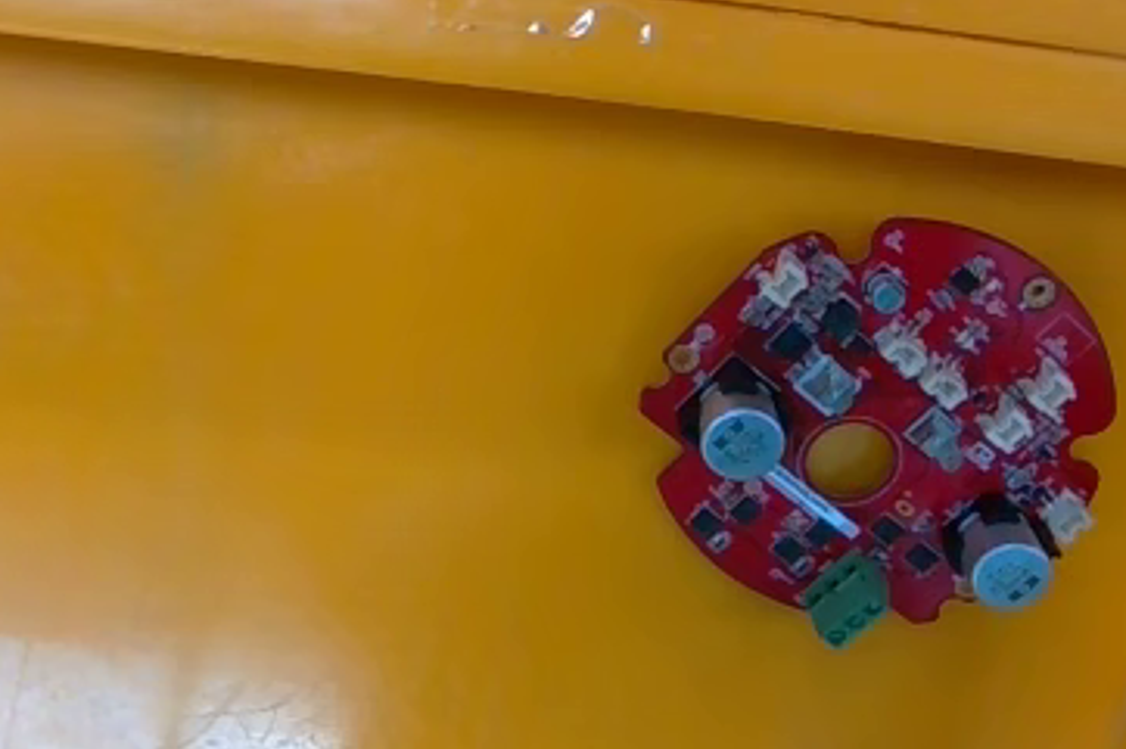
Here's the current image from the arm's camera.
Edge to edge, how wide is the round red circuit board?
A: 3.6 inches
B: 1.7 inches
A
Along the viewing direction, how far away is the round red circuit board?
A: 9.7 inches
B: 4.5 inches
A
